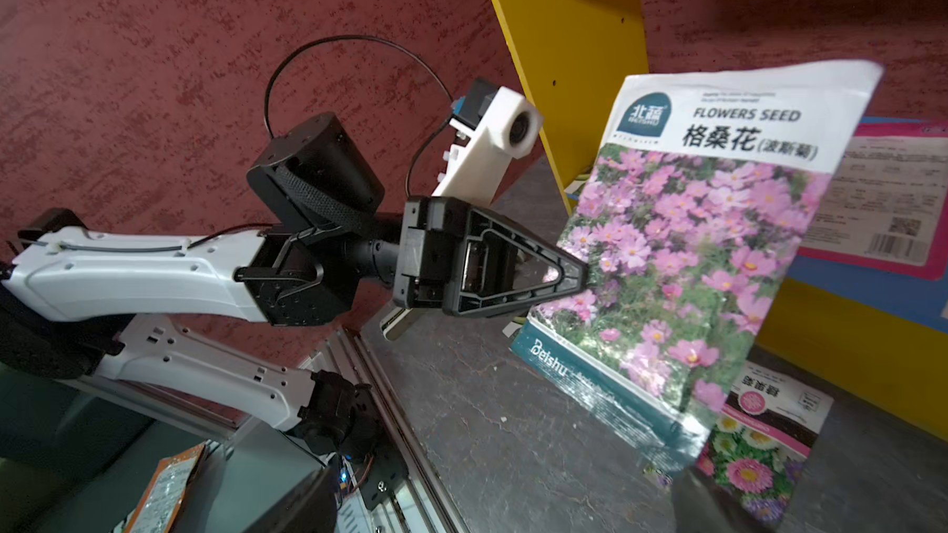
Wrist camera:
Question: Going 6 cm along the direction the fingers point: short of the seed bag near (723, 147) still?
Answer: yes

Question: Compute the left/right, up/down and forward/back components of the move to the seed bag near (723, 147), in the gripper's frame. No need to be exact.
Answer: right 4 in, up 3 in and forward 4 in

